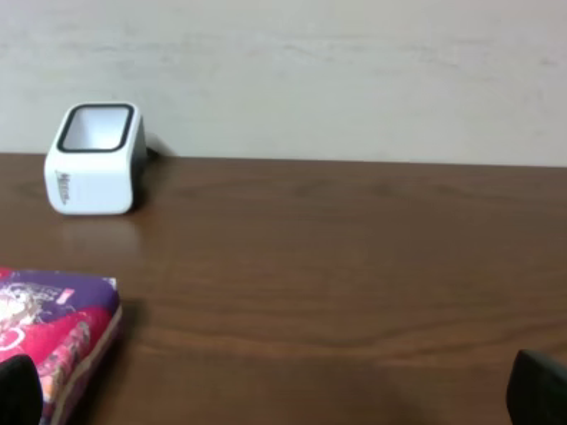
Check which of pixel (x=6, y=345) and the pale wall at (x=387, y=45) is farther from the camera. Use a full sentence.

Comparing how far pixel (x=6, y=345) and the pale wall at (x=387, y=45) are from the camera, the farther is the pale wall at (x=387, y=45).

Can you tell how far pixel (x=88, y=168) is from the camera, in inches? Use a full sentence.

In camera coordinates, pixel (x=88, y=168) has a depth of 17.7in.

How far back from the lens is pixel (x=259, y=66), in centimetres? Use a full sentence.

The estimated depth of pixel (x=259, y=66) from the camera is 54.3cm.

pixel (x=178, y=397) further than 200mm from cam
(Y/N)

Y

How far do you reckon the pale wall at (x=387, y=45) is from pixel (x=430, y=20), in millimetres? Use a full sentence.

Measured in 3D, the distance from the pale wall at (x=387, y=45) to pixel (x=430, y=20) is 50mm.

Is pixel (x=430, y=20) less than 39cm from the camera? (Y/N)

N

